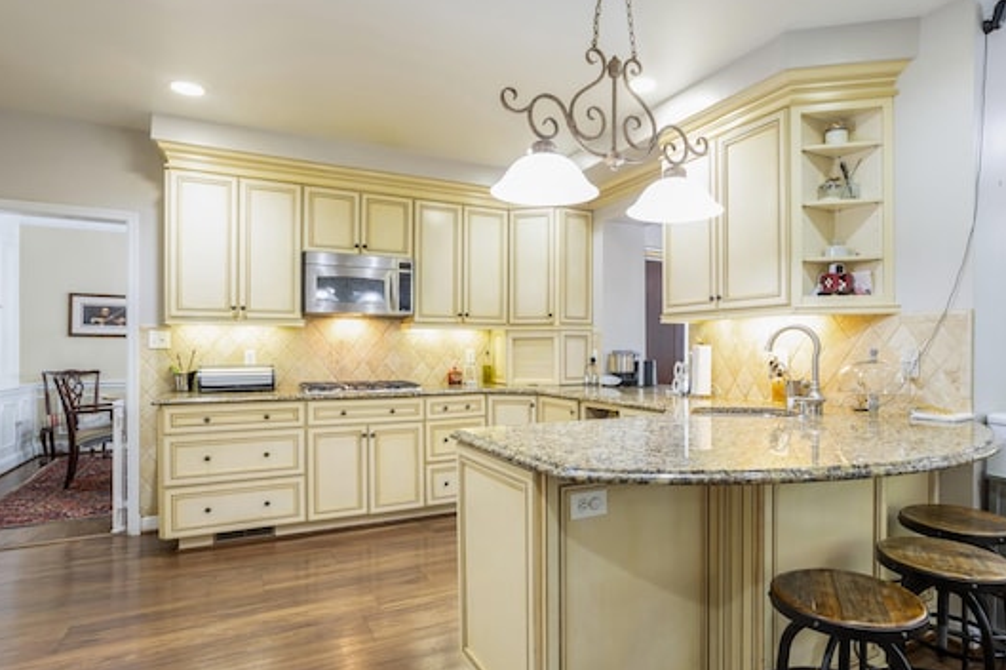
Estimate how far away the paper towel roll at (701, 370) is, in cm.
365.4
